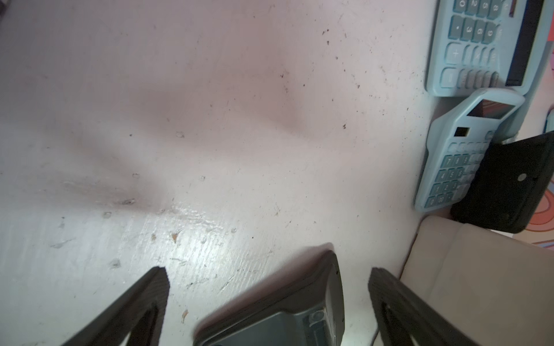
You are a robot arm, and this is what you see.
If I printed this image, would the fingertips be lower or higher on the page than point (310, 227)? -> lower
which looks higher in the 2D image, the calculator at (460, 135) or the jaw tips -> the calculator at (460, 135)
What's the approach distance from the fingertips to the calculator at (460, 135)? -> about 6.1 in
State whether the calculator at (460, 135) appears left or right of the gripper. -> right
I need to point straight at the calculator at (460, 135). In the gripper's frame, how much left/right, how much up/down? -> right: 8.4 in; up: 0.8 in
